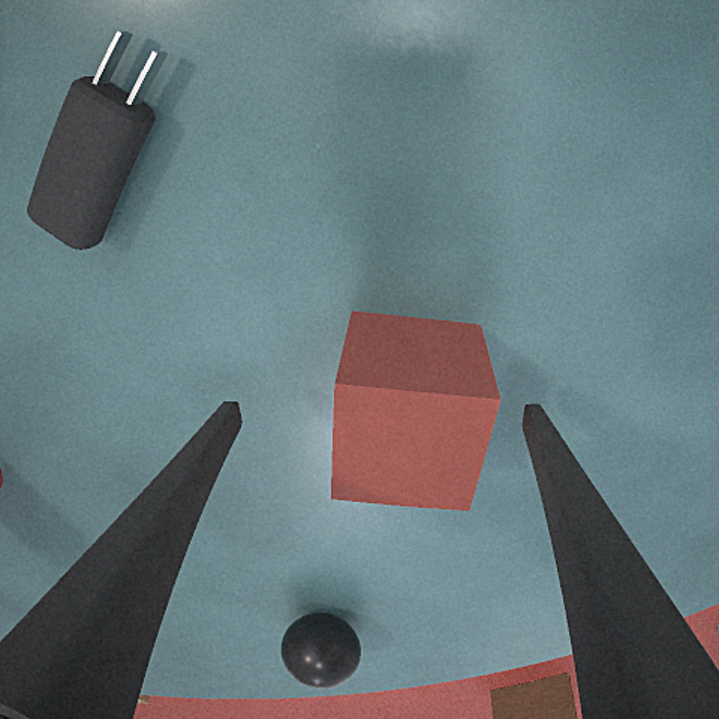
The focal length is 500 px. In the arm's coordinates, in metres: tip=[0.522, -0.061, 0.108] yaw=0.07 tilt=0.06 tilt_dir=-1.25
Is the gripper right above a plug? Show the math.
Plug: at (93, 152)
Where the gripper would land: (384, 358)
Error right in the image ≈ -0.072 m
Error up in the image ≈ 0.072 m
Image right, in the arm's axes = (cos(yaw), sin(yaw)) = (cos(0.07), sin(0.07)) = (0.998, 0.070)
Image up, in the arm's axes = (-sin(yaw), cos(yaw)) = (-0.070, 0.998)
Move = error right × image right + error up × image up = -0.072 × (0.998, 0.070) + 0.072 × (-0.070, 0.998) = (-0.077, 0.067) m
New position = tip + move = (0.522, -0.061) + (-0.077, 0.067) = (0.445, 0.006) m
Length of the move = √((-0.077)² + 0.067²) = 0.102 m
Lined up (within 0.02 m)? 0.102 ≥ 0.02, so no
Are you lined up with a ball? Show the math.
Ball: at (321, 650)
Where the gripper would land: (384, 358)
Error right in the image ≈ -0.033 m
Error up in the image ≈ -0.138 m
Image right, in the arm's axes = (cos(yaw), sin(yaw)) = (cos(0.07), sin(0.07)) = (0.998, 0.070)
Image up, in the arm's axes = (-sin(yaw), cos(yaw)) = (-0.070, 0.998)
Move = error right × image right + error up × image up = -0.033 × (0.998, 0.070) + (-0.138) × (-0.070, 0.998) = (-0.023, -0.140) m
New position = tip + move = (0.522, -0.061) + (-0.023, -0.140) = (0.499, -0.201) m
Length of the move = √((-0.023)² + (-0.140)²) = 0.142 m
Lined up (within 0.02 m)? 0.142 ≥ 0.02, so no
